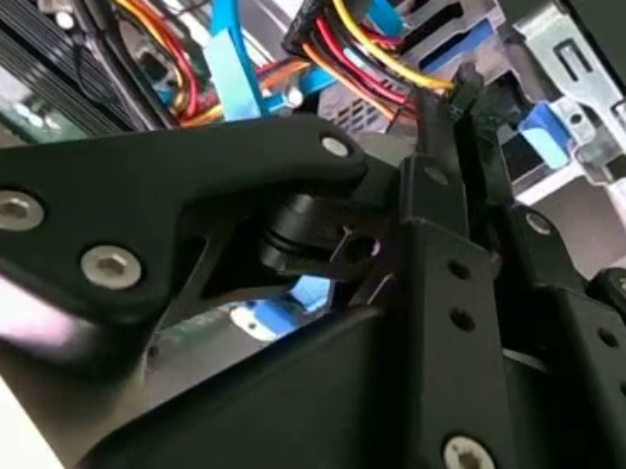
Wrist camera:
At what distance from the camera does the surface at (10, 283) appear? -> approx. 2.7 in
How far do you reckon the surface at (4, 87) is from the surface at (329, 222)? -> approx. 11.1 in
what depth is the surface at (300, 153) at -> approx. 4.2 in
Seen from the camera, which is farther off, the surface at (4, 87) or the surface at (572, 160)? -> the surface at (4, 87)
